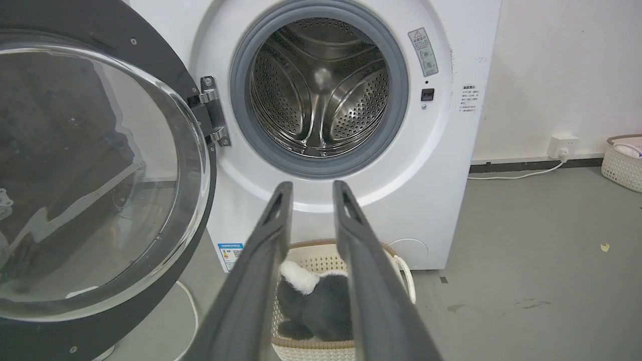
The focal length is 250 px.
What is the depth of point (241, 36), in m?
0.423
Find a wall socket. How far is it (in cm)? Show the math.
Pixel: (563, 141)
Opposite edges: (549, 143), (575, 150)
Size in the image = √((575 - 549)² + (150 - 143)²) = 27 px
Physical size ≈ 10.4 cm
Depth = focal length · physical size / size in the image = 250 · 10.4 / 27 = 96.3 cm
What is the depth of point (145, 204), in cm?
35.5
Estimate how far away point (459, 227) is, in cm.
79.6
